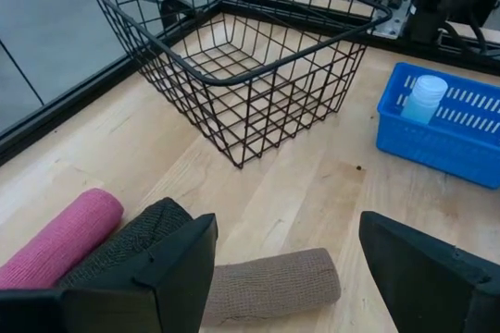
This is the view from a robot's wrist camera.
Query: If the arm picks up objects in order from the right of the image to the left, which does it grab first, the brown oblong fabric roll near 273,283 or the pink roll near 51,242?
A) the brown oblong fabric roll
B) the pink roll
Result: A
Query: Suppose a hand presses on the camera-view left side of the black roll near 126,241 and shoves it sideways; will the black roll near 126,241 go away from the gripper or toward the gripper?
A) away from the gripper
B) toward the gripper
Result: B
Query: If this photo were rotated 180 degrees, which side of the brown oblong fabric roll near 273,283 would the black roll near 126,241 be on: right or left?
A) left
B) right
Result: B
